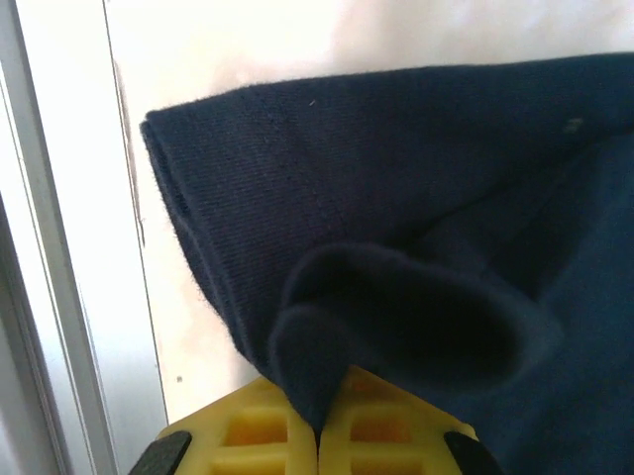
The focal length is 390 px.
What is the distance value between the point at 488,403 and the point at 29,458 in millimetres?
148

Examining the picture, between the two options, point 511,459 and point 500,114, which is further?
point 511,459

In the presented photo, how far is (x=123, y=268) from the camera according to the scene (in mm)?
105

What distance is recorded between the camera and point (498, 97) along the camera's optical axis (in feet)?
0.30

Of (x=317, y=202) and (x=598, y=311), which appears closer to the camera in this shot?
(x=317, y=202)

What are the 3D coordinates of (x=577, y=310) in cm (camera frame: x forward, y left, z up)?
(12.0, -8.1, -2.1)

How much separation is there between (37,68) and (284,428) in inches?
3.76

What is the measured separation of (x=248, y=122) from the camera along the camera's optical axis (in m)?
0.07

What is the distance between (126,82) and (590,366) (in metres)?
0.17

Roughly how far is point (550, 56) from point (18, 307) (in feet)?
0.52

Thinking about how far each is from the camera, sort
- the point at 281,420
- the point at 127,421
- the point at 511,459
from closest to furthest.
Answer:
the point at 281,420
the point at 127,421
the point at 511,459

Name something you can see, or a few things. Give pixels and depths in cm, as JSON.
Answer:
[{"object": "navy shirt", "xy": [396, 228], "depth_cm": 9.0}, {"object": "metal rail", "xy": [59, 247], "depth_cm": 10.1}]

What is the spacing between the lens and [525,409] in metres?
0.14

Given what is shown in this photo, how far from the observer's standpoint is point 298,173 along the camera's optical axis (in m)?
0.08

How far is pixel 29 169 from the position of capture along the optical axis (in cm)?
9.4

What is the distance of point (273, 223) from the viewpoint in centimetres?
7.4

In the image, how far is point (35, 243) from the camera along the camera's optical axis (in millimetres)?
100

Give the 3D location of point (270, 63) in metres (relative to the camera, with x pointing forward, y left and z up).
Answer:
(0.094, 0.011, 0.043)
